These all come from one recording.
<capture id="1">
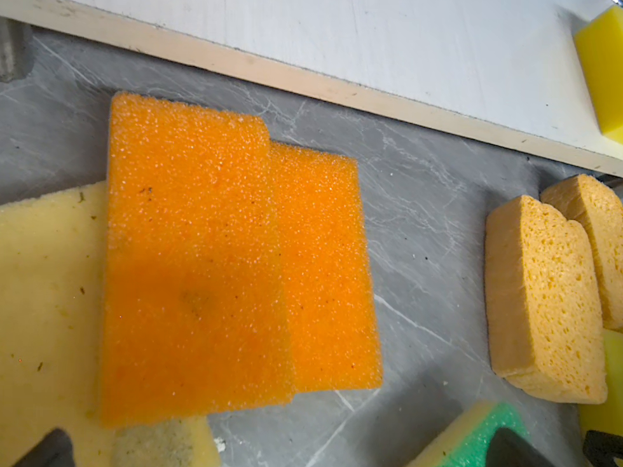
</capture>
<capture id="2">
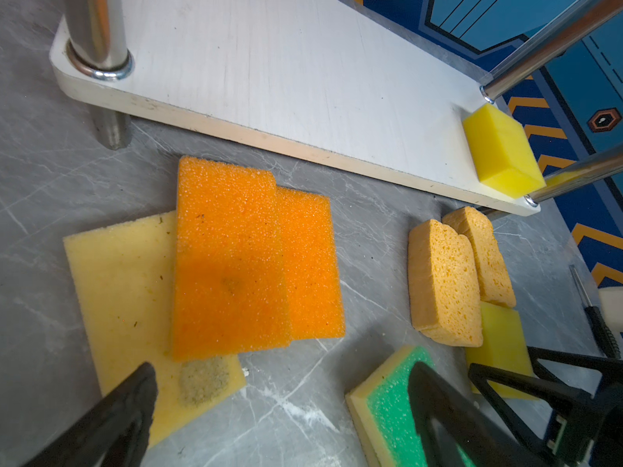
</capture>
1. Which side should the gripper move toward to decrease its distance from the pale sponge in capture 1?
Left
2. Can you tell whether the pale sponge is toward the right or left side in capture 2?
Left
